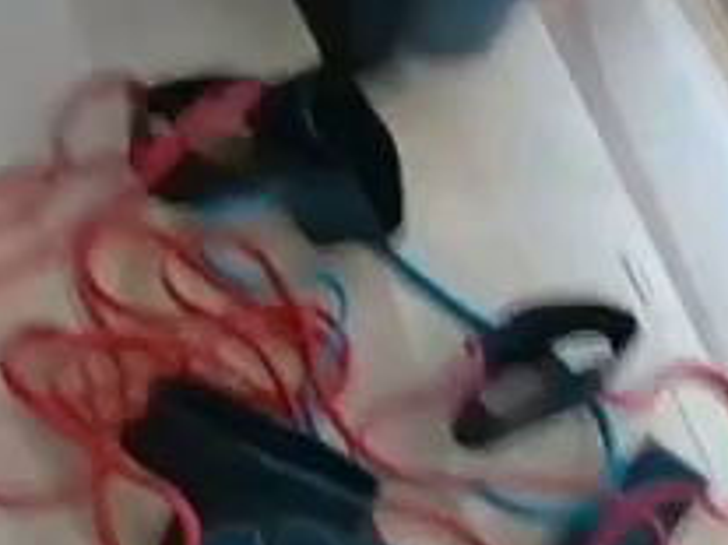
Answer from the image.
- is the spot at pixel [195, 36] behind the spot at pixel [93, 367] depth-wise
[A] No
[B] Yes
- [B] Yes
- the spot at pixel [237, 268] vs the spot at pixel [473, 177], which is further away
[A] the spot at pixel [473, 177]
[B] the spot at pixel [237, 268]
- [A] the spot at pixel [473, 177]
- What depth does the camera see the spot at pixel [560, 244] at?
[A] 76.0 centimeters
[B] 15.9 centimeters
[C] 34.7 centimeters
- [C] 34.7 centimeters
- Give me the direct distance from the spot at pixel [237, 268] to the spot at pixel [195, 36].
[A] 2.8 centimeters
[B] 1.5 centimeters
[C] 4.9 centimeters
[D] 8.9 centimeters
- [D] 8.9 centimeters
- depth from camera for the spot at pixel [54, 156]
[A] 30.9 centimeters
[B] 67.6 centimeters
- [A] 30.9 centimeters
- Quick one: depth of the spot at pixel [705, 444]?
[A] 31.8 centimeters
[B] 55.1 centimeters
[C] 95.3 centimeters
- [A] 31.8 centimeters
